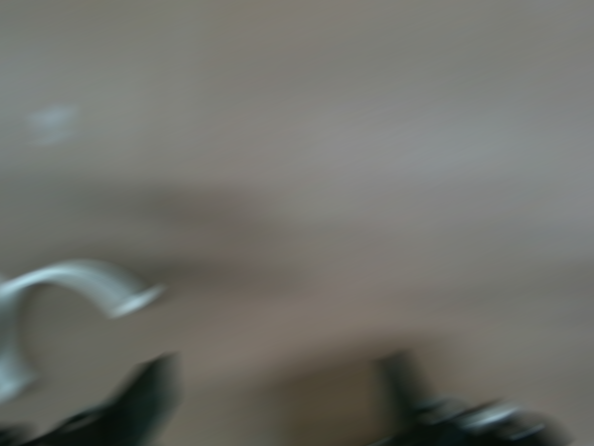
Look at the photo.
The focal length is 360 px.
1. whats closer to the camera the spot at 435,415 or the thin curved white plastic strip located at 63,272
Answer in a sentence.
That's the spot at 435,415.
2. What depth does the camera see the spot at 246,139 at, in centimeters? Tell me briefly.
About 36.6 cm.
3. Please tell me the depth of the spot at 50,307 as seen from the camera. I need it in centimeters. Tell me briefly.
Maybe 38.0 cm.
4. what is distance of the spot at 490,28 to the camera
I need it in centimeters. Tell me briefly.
Somewhere near 36.7 cm.
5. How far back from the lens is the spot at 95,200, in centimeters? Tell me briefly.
Depth: 36.5 cm.
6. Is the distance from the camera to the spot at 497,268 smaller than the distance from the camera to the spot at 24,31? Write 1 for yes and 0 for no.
0
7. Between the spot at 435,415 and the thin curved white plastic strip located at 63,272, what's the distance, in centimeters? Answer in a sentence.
My estimate is 37.4 cm.
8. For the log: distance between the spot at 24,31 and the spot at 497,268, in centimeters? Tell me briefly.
roughly 54.2 cm
